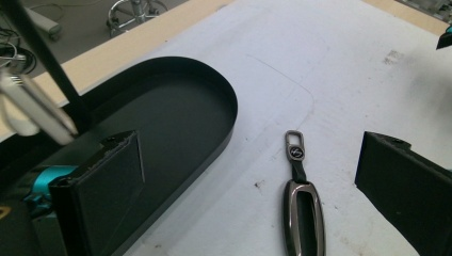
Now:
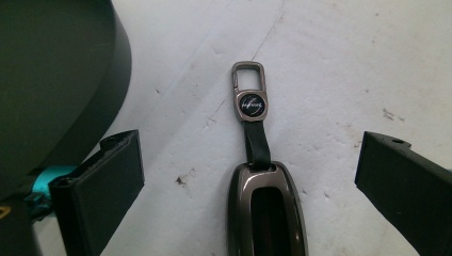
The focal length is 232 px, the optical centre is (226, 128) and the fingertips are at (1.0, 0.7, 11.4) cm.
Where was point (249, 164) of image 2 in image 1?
[295, 180]
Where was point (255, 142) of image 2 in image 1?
[298, 170]
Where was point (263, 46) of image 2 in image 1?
[302, 124]
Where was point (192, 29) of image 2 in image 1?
[265, 110]
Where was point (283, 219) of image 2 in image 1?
[312, 210]
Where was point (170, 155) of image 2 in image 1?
[251, 171]
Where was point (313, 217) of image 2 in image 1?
[328, 217]
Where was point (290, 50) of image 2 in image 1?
[317, 128]
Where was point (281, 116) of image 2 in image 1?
[311, 162]
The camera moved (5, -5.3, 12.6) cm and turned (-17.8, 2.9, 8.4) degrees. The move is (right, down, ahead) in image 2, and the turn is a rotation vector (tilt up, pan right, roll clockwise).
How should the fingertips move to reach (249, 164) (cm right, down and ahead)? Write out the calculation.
In image 1: (295, 180)
Lens distortion: small
Without the rotation = (295, 180) rotated by (17.8, -2.9, -8.4) degrees = (283, 98)
Disparity in y = 98 - 164 = -66 px
Pixels from centre = 98 - 128 = -30 px
Depth = (focal length * move down - pixels from centre * move ahead) / disparity = (232 * (-5.3) - (-30) * 12.6) / (-66) = (-1229.6 - (-378)) / (-66) = -851.6 / (-66) = 12.9 cm
Right of the camera = (x - centre x) * depth / focal length = (249 - 226) * 12.9 / 232 = 1.3 cm
Down from the camera = (y - centre y) * depth / focal length = (164 - 128) * 12.9 / 232 = 2.0 cm
From the fingertips = (right, down, depth) - fingertips = (1.3, 2.0, 12.9) - (1.0, 0.7, 11.4) = (0.3, 1.3, 1.5) cm
Between the fingers? maybe
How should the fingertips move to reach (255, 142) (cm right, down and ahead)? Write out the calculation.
In image 1: (298, 170)
Lens distortion: small
Without the rotation = (298, 170) rotated by (17.8, -2.9, -8.4) degrees = (285, 87)
Disparity in y = 87 - 142 = -55 px
Pixels from centre = 87 - 128 = -41 px
Depth = (focal length * move down - pixels from centre * move ahead) / disparity = (232 * (-5.3) - (-41) * 12.6) / (-55) = (-1229.6 - (-516.6)) / (-55) = -713 / (-55) = 13.0 cm
Right of the camera = (x - centre x) * depth / focal length = (255 - 226) * 13.0 / 232 = 1.6 cm
Down from the camera = (y - centre y) * depth / focal length = (142 - 128) * 13.0 / 232 = 0.8 cm
From the fingertips = (right, down, depth) - fingertips = (1.6, 0.8, 13.0) - (1.0, 0.7, 11.4) = (0.6, 0.1, 1.6) cm
Between the fingers? no
